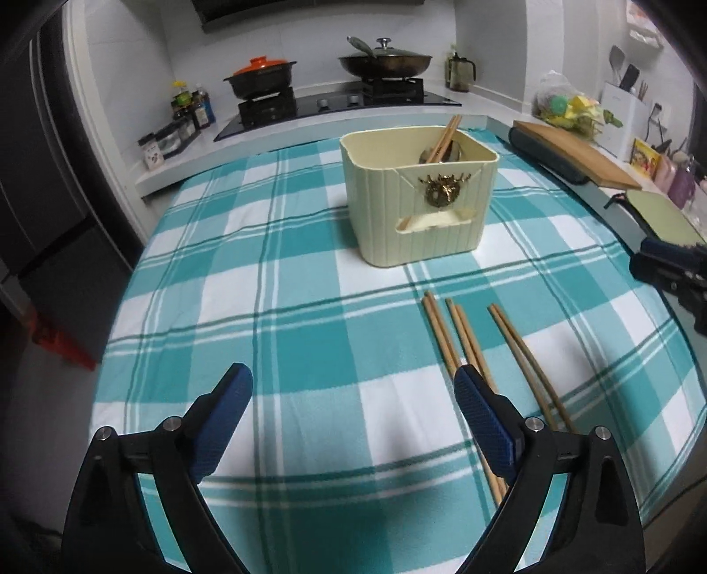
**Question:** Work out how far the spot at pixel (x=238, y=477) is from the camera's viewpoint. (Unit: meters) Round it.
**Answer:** 0.18 meters.

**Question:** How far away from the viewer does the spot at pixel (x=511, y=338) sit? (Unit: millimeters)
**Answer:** 235 millimeters, roughly.

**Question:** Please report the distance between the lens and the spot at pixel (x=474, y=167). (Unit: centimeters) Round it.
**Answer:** It's roughly 23 centimeters from the lens.

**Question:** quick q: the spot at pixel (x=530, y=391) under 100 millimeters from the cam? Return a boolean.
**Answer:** false

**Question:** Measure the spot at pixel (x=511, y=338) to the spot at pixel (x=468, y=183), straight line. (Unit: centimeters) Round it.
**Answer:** 16 centimeters

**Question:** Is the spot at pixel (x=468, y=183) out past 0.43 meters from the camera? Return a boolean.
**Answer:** false

